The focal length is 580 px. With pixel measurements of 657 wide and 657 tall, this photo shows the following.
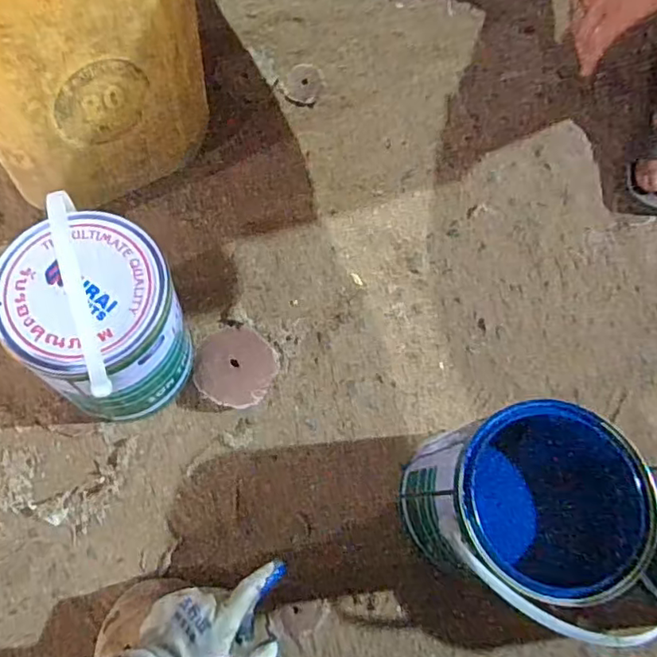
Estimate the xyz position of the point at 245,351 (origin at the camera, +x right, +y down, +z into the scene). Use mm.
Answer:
(-102, 29, 683)

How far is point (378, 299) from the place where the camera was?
0.743 m

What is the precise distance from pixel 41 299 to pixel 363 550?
431 mm

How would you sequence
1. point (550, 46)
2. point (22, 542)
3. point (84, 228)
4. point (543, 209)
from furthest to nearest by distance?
point (550, 46) → point (543, 209) → point (22, 542) → point (84, 228)

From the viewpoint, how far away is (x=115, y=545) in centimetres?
60.2

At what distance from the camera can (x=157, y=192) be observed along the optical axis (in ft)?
2.481

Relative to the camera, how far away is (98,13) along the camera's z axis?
48.7cm

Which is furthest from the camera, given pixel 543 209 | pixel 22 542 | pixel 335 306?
pixel 543 209

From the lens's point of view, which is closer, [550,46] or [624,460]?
[624,460]

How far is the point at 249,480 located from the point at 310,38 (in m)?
0.666

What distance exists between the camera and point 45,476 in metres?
0.612

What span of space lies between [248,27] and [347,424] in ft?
2.017

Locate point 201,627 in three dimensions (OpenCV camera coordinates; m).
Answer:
(-0.115, 0.268, 0.496)

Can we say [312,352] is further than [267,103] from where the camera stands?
No

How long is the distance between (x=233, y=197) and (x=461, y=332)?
0.343 metres

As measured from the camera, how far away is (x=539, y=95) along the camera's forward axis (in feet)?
2.922

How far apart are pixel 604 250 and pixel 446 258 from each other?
0.204 m

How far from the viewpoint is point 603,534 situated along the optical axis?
0.521 meters

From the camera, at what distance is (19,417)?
0.629 metres

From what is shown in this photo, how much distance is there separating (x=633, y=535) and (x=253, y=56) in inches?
29.93

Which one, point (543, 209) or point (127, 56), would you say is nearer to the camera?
point (127, 56)

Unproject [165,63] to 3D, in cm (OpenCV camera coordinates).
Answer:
(-16.7, -26.7, 57.2)

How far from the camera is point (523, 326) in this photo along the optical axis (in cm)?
75.7
